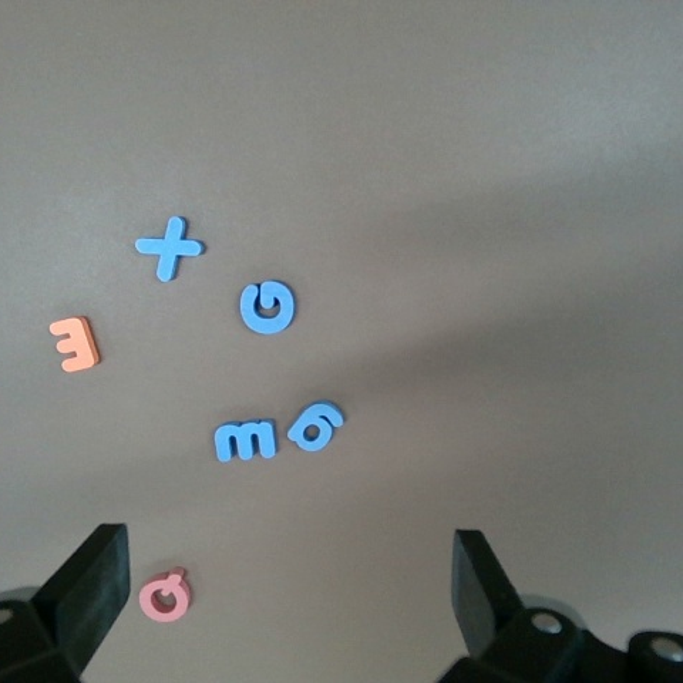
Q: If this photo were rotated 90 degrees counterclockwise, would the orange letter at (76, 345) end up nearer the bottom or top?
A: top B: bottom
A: B
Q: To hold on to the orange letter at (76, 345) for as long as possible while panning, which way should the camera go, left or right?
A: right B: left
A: B
